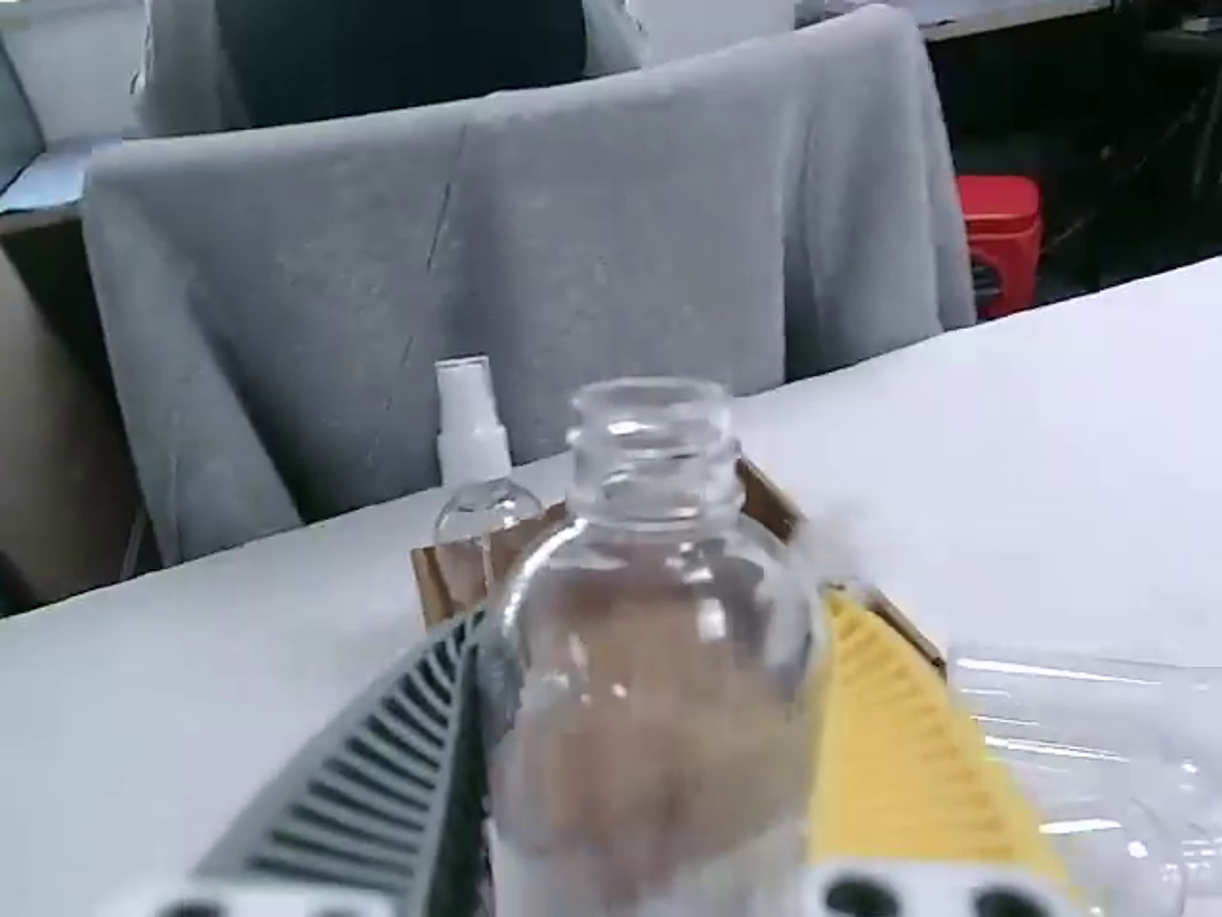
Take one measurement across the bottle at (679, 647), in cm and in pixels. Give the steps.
Real size ≈ 4.3 cm
Endpoints: (480, 647), (827, 647)
Size in the image = 827 − 480 = 347 px
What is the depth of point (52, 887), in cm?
30.9
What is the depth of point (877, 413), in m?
0.53
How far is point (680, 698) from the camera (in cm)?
9.4
